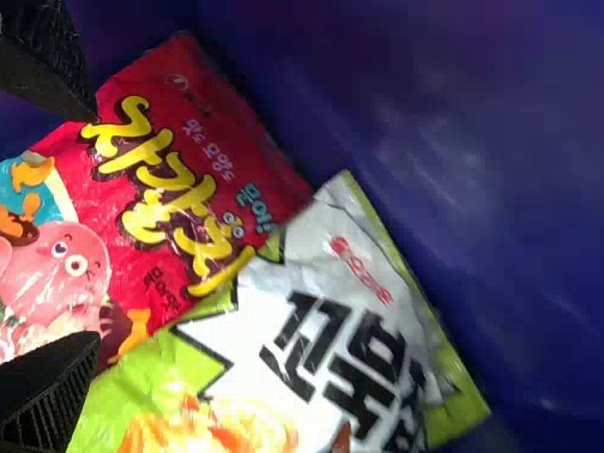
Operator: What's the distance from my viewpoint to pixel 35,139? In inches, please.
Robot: 12.0 in or so.
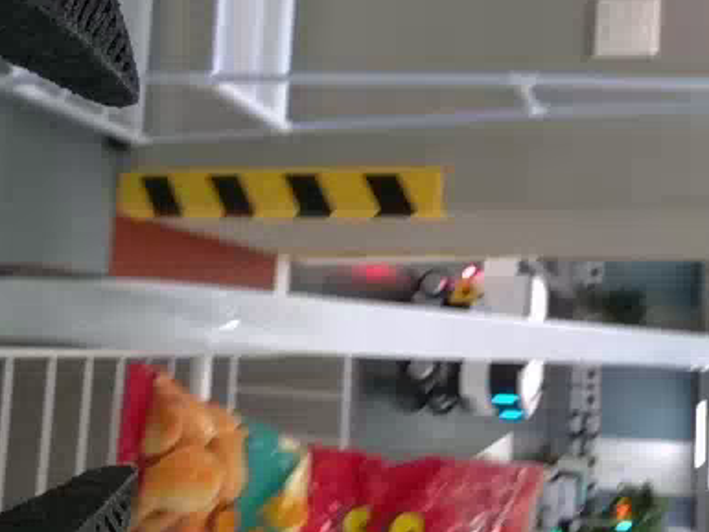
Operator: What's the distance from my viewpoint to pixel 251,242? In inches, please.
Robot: 80.8 in or so.
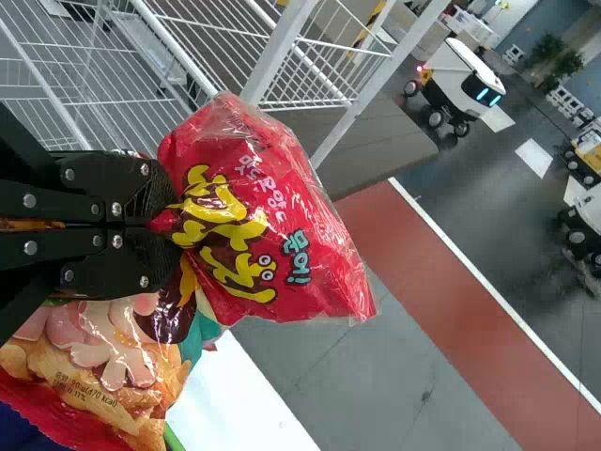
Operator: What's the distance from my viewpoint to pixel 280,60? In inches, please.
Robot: 13.5 in or so.
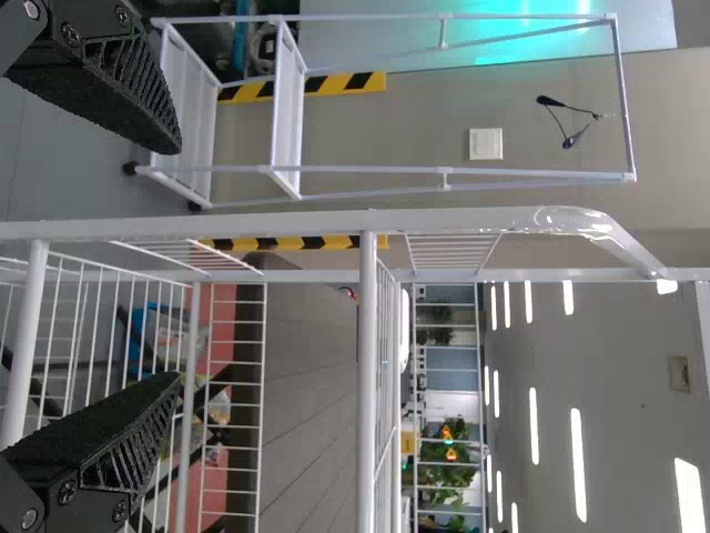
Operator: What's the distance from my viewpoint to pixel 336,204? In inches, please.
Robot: 65.2 in or so.
